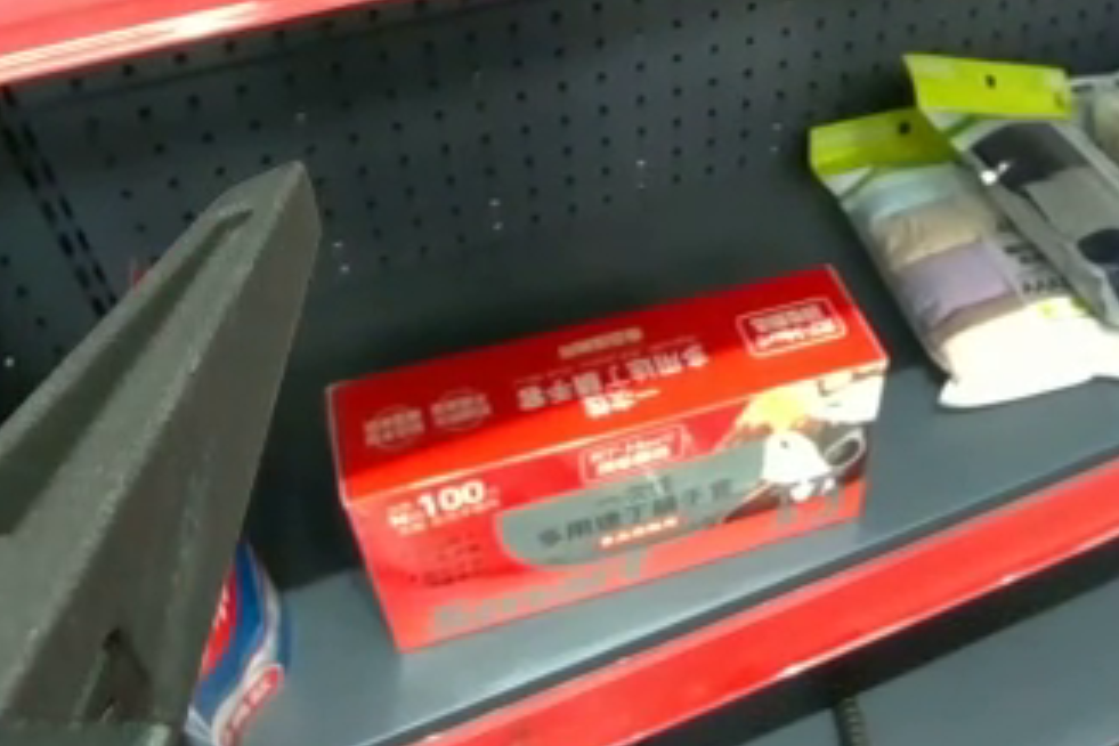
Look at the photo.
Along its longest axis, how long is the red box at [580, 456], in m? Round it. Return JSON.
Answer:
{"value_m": 0.23}
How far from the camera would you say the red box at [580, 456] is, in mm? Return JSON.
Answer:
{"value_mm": 470}
